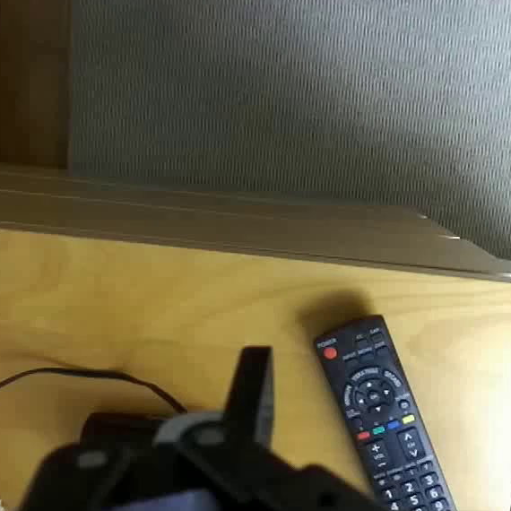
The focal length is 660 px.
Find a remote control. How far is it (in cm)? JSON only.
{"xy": [380, 414], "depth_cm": 44.2}
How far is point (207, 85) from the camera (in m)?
1.13
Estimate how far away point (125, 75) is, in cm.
112.5
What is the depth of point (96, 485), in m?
0.10
